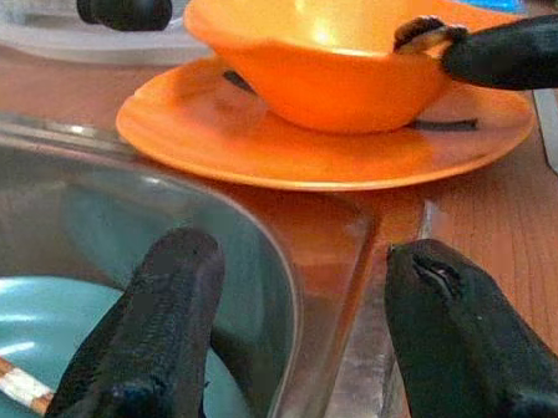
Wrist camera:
What is the true 3D distance from the spot at pixel <553, 377> to the spot at pixel <212, 301>? Roughly is fine.
2 inches.

If I'm looking through this camera, how far away is the spot at pixel <105, 131>? Roughly is fine.
12 inches.

camera to the spot at pixel <264, 241> distance pls
Roughly is fine.
9 inches.

So how far away from us is the spot at pixel <212, 301> in this picture? Roughly is fine.
4 inches.

Please report the distance between the lens and the spot at pixel <178, 96>. Roughly is fine.
13 inches.

Which one is more in the foreground, the spot at pixel <20, 351> or the spot at pixel <553, 377>?
The spot at pixel <553, 377>.

Give me the depth of the spot at pixel <91, 130>. Roughly is fine.
12 inches.

